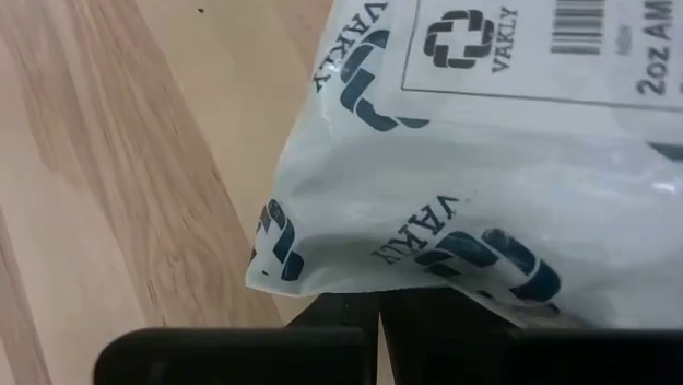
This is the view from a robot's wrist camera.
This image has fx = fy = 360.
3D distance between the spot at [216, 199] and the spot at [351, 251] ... 0.059 meters
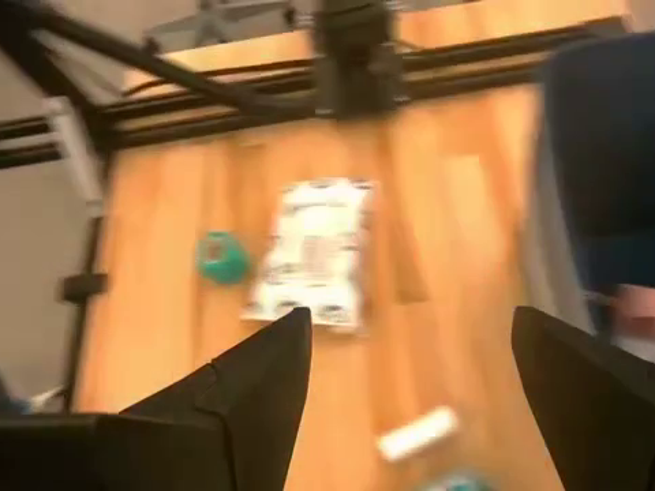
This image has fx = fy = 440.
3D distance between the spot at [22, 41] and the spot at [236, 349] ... 0.571 meters
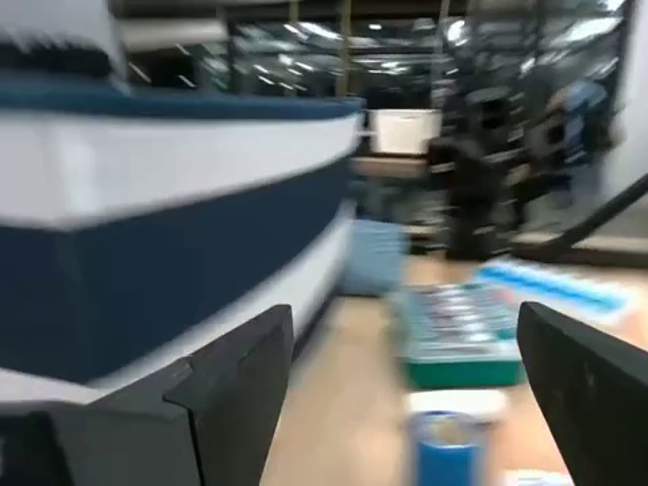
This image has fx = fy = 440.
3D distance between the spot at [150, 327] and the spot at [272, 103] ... 0.111 meters
